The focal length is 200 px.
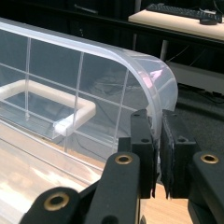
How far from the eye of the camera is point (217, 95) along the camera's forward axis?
1.835 metres

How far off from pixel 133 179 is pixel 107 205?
13mm

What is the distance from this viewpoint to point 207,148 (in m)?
1.316

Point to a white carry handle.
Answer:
(53,92)

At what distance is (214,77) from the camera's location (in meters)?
1.389

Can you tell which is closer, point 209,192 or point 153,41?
point 209,192

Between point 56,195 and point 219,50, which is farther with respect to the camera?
point 219,50

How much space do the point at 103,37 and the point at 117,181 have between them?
178.6 centimetres

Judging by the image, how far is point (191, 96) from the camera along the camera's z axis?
183.6 centimetres

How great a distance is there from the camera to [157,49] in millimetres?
1819

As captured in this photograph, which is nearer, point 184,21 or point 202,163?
point 202,163

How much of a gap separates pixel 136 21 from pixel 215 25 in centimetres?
43.5

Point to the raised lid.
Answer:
(79, 70)

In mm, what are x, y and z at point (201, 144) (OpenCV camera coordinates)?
(623, 226, 1353)

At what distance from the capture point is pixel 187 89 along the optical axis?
6.348ft

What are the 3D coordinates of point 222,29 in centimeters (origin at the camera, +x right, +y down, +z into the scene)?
(55.7, -41.8, 95.9)

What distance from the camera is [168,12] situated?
115.0 cm

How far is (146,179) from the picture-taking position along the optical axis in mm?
84

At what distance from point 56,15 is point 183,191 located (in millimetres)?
1233
